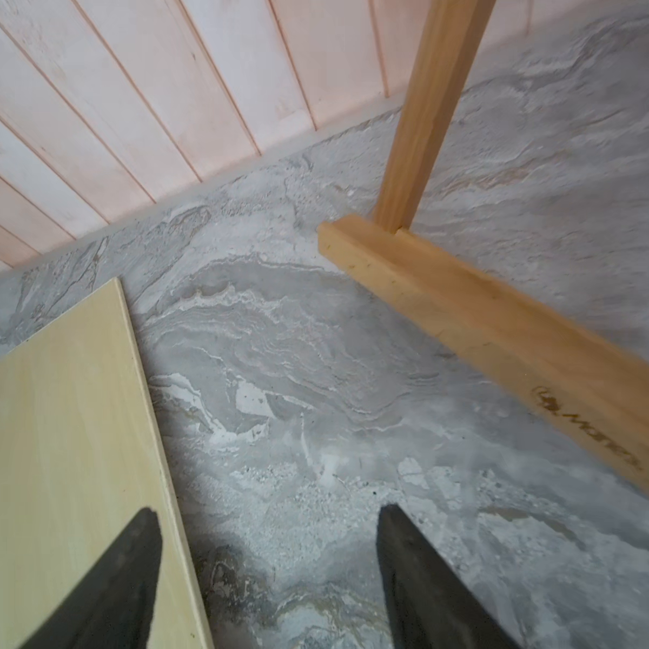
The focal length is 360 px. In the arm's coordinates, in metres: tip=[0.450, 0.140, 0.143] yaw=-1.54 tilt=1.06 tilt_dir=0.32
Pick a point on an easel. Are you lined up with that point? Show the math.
Easel: pixel (647, 417)
Where the gripper would land if lowered straight down: (377, 538)
Offset right in the image ≈ 0.107 m
Offset up in the image ≈ 0.033 m
Image right, in the arm's axes = (cos(yaw), sin(yaw)) = (cos(-1.54), sin(-1.54)) = (0.031, -1.000)
Image up, in the arm's axes = (-sin(yaw), cos(yaw)) = (1.000, 0.031)
Move = offset right × image right + offset up × image up = 0.107 × (0.031, -1.000) + 0.033 × (1.000, 0.031) = (0.036, -0.106) m
Target = tip + move = (0.450, 0.140) + (0.036, -0.106) = (0.486, 0.034) m
Distance to move = √(0.036² + (-0.106)²) = 0.112 m
Lined up (within 0.02 m)? 0.112 ≥ 0.02, so no
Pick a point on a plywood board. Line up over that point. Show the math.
Plywood board: pixel (12, 481)
Where the gripper would land if lowered straight down: (377, 538)
Offset right in the image ≈ -0.275 m
Offset up in the image ≈ 0.035 m
Image right, in the arm's axes = (cos(yaw), sin(yaw)) = (cos(-1.54), sin(-1.54)) = (0.031, -1.000)
Image up, in the arm's axes = (-sin(yaw), cos(yaw)) = (1.000, 0.031)
Move = offset right × image right + offset up × image up = -0.275 × (0.031, -1.000) + 0.035 × (1.000, 0.031) = (0.026, 0.276) m
Target = tip + move = (0.450, 0.140) + (0.026, 0.276) = (0.476, 0.416) m
Distance to move = √(0.026² + 0.276²) = 0.277 m
Already lined up (within 0.02 m)? 0.277 ≥ 0.02, so no
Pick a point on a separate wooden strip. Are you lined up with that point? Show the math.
Separate wooden strip: pixel (578, 382)
Where the gripper would land if lowered straight down: (377, 538)
Offset right in the image ≈ 0.092 m
Offset up in the image ≈ 0.046 m
Image right, in the arm's axes = (cos(yaw), sin(yaw)) = (cos(-1.54), sin(-1.54)) = (0.031, -1.000)
Image up, in the arm's axes = (-sin(yaw), cos(yaw)) = (1.000, 0.031)
Move = offset right × image right + offset up × image up = 0.092 × (0.031, -1.000) + 0.046 × (1.000, 0.031) = (0.049, -0.091) m
Target = tip + move = (0.450, 0.140) + (0.049, -0.091) = (0.499, 0.049) m
Distance to move = √(0.049² + (-0.091)²) = 0.103 m
Lined up (within 0.02 m)? 0.103 ≥ 0.02, so no
